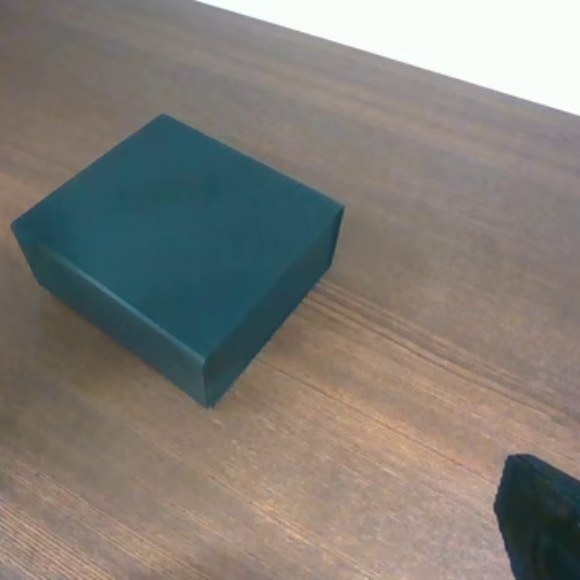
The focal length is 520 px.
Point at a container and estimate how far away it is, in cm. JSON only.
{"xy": [178, 242], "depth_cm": 40.9}
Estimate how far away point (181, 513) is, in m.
0.37
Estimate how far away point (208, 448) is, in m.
0.40
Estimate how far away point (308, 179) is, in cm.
57.2
